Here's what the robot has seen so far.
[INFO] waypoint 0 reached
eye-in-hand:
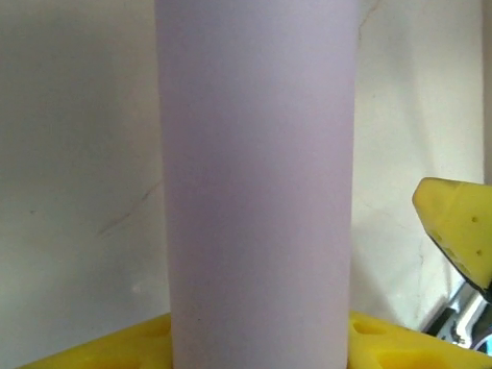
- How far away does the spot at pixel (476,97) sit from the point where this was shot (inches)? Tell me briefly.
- About 17.9 in from the camera.
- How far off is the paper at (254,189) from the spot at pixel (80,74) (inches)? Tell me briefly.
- They're about 4.8 in apart.
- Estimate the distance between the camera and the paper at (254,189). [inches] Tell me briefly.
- I'd estimate 2.0 in.
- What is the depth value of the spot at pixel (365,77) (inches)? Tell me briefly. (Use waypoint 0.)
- I'd estimate 11.2 in.
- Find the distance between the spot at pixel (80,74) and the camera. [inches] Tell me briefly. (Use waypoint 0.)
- 5.9 in from the camera.
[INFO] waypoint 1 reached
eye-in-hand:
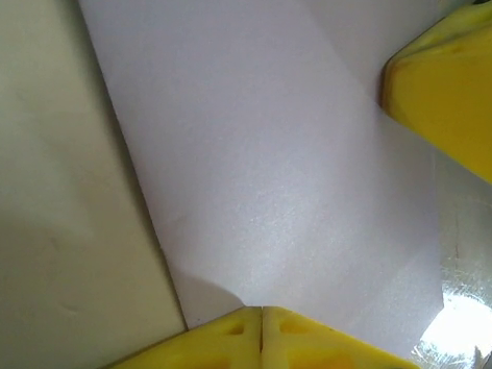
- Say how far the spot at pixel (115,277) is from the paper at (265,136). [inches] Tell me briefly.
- About 1.5 in apart.
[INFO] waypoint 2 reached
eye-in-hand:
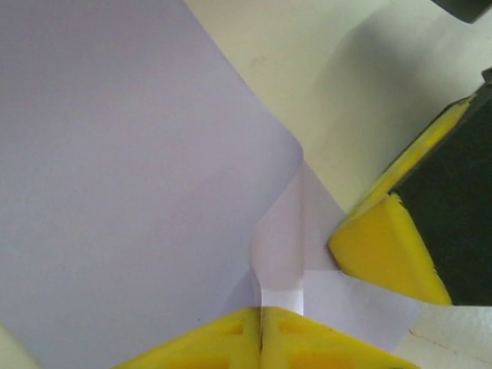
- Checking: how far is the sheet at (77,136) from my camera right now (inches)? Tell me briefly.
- 4.6 in.
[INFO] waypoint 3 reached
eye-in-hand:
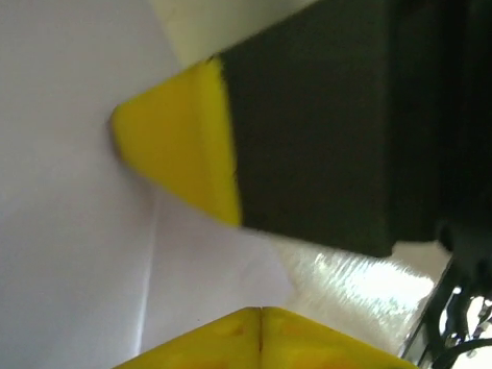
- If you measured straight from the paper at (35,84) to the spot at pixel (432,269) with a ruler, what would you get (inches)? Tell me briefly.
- Straight line: 10.7 in.
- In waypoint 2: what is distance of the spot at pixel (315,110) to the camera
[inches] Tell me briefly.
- Close to 6.0 in.
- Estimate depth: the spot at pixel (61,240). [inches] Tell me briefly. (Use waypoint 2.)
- Estimated at 4.4 in.
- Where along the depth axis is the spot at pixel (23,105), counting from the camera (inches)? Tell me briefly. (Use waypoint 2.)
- It's roughly 4.5 in from the lens.
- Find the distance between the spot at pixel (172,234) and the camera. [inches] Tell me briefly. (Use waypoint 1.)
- Approximately 2.9 in.
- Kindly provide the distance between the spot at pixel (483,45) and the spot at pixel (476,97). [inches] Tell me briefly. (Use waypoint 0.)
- Roughly 2.6 in.
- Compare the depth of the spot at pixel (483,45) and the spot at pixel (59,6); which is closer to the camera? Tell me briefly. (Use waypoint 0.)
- The spot at pixel (59,6) is nearer the lens.
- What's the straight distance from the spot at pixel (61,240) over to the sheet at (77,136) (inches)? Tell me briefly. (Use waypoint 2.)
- Straight line: 1.2 in.
